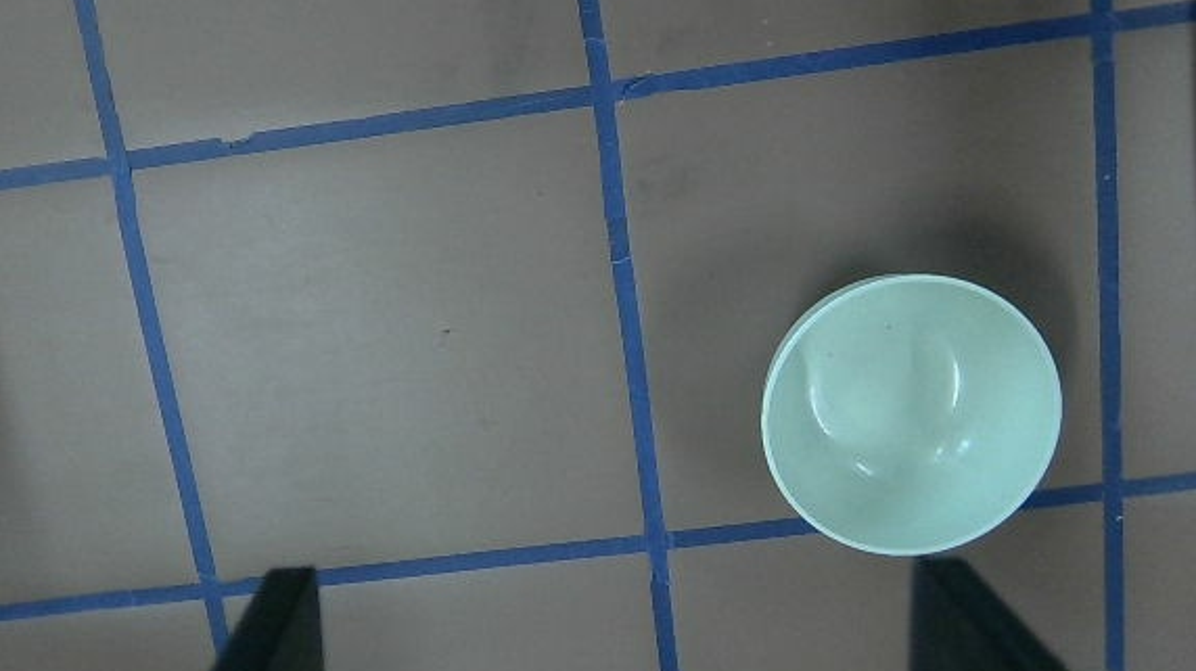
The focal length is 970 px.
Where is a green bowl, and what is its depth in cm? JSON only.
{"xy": [912, 410], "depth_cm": 49.1}
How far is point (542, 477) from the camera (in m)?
0.515
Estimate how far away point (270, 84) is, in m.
0.479
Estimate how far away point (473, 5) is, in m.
0.468
